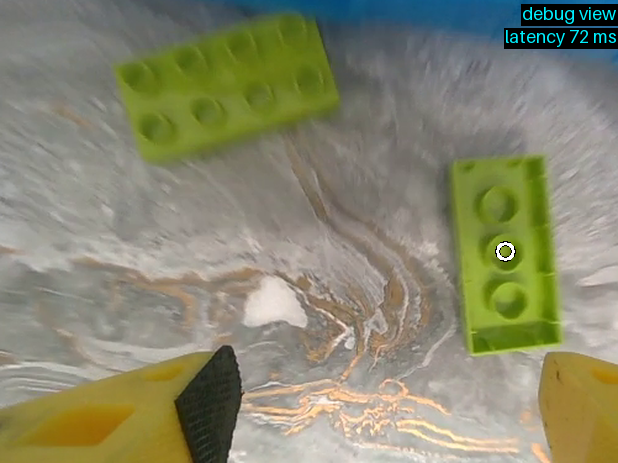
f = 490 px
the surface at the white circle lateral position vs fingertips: 0.04 m to the right
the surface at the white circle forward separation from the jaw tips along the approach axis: 0.07 m
